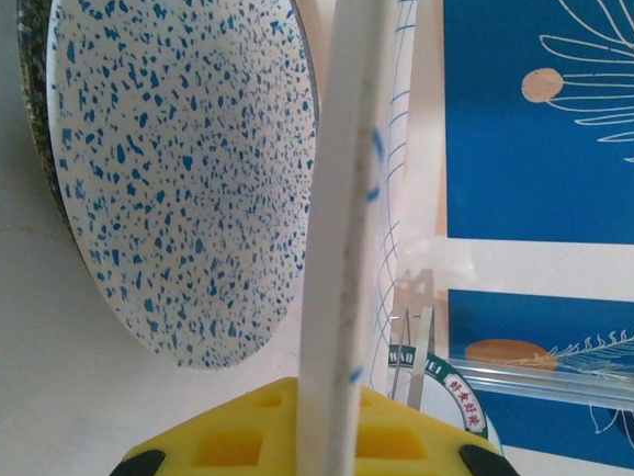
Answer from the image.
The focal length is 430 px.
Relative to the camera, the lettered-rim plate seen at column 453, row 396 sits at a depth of fifty-four centimetres.
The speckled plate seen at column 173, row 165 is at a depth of nineteen centimetres.
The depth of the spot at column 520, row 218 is fifty-five centimetres.
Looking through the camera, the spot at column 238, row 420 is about seven centimetres away.
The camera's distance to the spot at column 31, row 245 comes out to fifteen centimetres.
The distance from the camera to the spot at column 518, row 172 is fifty centimetres.
